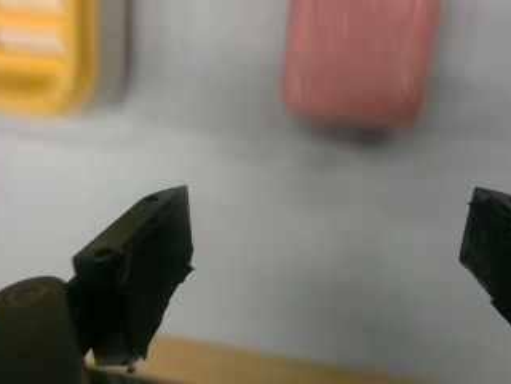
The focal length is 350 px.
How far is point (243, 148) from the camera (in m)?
0.159
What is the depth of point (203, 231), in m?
0.169
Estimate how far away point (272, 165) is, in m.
0.158
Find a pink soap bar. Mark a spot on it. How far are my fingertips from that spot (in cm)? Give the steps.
Where the fingertips would meet: at (319, 212), depth: about 11.2 cm
Pink soap bar: at (358, 50), depth: about 11.6 cm
Forward = object depth - fingertip depth = 11.6 - 11.2 = 0.4 cm
Right of the fingertips: about 1.4 cm
Down from the fingertips: about -5.4 cm
Distance = sqrt(forward^2 + right^2 + down^2) = sqrt(0.4^2 + 1.4^2 + (-5.4)^2) = 5.6 cm
